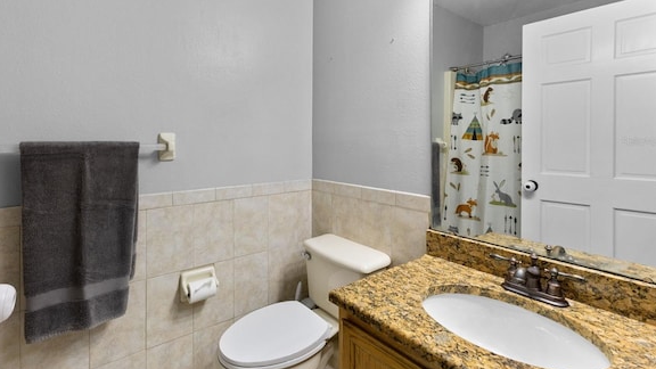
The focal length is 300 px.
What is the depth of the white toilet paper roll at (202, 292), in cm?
135.2
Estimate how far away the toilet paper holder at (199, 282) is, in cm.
138.2
